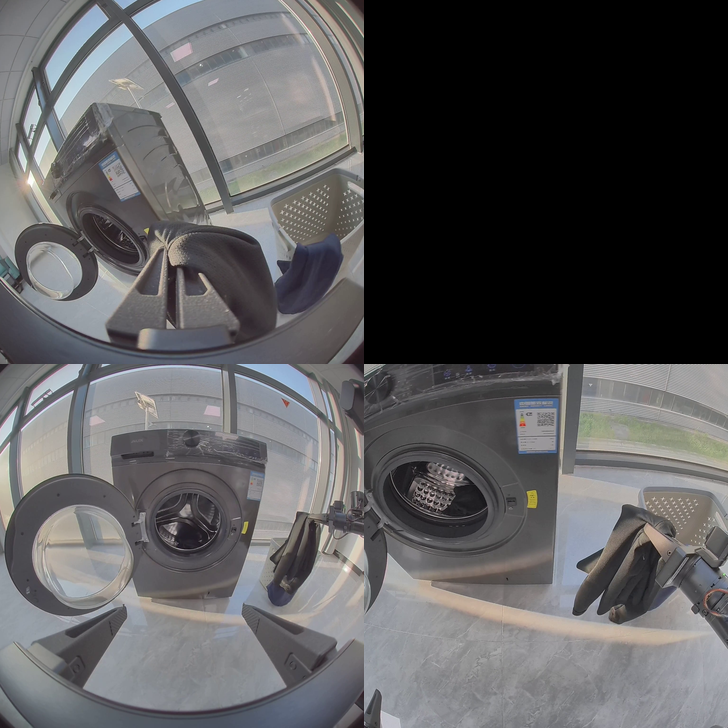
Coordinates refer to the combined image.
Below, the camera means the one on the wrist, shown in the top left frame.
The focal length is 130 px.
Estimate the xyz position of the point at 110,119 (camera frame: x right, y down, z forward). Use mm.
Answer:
(-155, -138, 235)

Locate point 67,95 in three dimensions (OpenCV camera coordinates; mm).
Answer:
(-1341, -1049, 934)

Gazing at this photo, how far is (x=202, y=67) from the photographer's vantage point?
0.73 meters

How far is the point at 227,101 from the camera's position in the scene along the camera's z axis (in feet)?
2.66

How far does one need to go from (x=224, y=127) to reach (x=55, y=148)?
192.4cm

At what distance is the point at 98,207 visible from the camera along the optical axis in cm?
34.3

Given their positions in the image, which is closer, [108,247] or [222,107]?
[108,247]

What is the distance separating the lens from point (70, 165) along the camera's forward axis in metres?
0.27

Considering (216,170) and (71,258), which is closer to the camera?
(71,258)

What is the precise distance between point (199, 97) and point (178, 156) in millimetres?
596

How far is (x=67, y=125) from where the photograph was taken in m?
1.10

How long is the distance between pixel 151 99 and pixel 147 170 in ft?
2.75

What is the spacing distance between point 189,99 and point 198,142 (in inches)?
14.51

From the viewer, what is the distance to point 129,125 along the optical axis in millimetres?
298

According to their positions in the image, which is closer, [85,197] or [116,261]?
[85,197]

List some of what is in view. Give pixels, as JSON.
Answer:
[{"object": "blue cloth", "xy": [308, 273]}, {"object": "garment", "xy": [226, 267]}]

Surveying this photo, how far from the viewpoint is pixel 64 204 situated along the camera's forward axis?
0.40 metres

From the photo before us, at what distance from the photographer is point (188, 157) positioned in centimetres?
101.0
